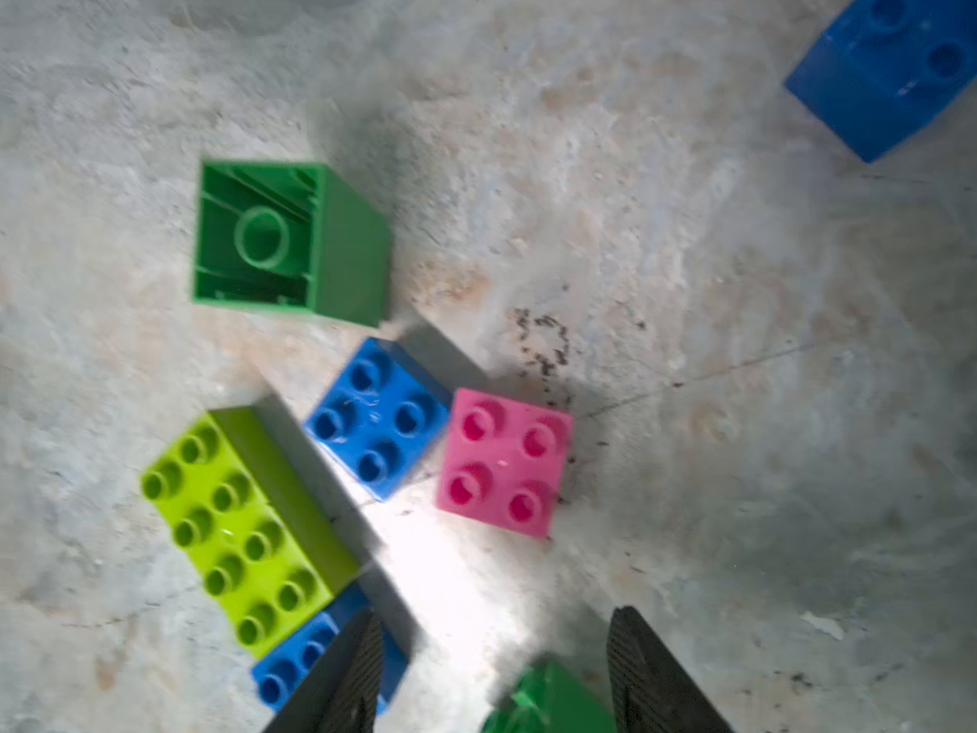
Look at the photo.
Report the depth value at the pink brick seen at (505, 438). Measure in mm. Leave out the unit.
116
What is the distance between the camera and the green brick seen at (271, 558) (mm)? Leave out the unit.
129
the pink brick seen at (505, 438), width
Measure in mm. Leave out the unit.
31
